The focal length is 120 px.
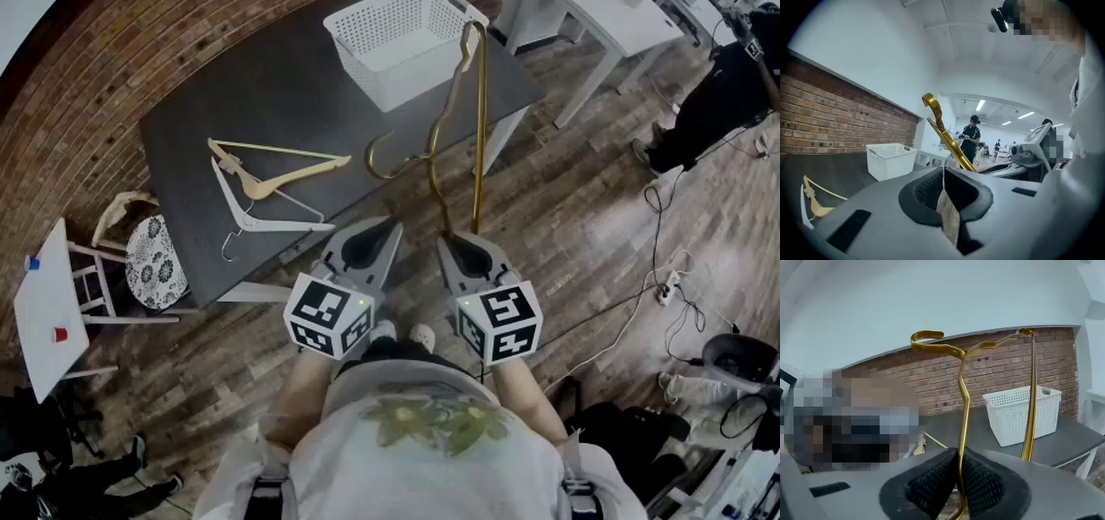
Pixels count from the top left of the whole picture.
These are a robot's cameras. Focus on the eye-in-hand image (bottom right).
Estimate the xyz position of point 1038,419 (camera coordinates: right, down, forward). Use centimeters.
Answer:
(43.1, 14.2, 45.3)

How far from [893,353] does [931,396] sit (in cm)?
57.3

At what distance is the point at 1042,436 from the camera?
0.471 metres

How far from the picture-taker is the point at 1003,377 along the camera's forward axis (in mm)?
1045

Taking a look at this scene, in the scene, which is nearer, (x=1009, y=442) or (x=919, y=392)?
(x=1009, y=442)

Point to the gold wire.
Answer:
[965, 411]

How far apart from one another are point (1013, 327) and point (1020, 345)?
20.5cm

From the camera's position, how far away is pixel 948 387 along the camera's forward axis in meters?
1.146

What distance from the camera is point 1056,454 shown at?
1.101 feet

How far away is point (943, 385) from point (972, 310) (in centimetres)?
70.4

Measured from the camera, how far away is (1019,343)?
964mm

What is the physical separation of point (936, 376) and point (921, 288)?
0.818 m

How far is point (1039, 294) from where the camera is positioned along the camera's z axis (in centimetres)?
72.6

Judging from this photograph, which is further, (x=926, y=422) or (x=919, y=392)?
(x=919, y=392)

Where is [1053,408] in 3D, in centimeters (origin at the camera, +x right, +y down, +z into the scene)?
(51.0, 9.2, 43.2)

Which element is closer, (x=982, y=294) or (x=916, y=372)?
(x=982, y=294)

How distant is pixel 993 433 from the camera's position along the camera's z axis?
64.1 cm

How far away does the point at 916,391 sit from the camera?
1.204 meters
